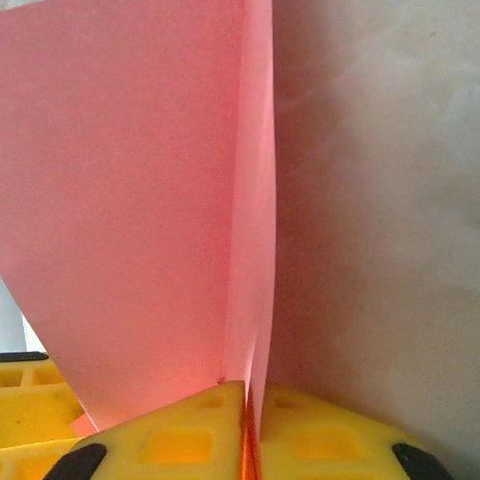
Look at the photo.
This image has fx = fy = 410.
> how far is the pink paper at (84, 118) in front of gripper along the direction its pointing
[inches] Just the number.
1.3
> Relative to my fingertips, how far to the side is the pink paper at (84, 118)? [inches] Just the number. Count right as positive.
-1.6
> In the hand cam, gripper up or down to aim squarely at the pink paper at (84, 118)?
up
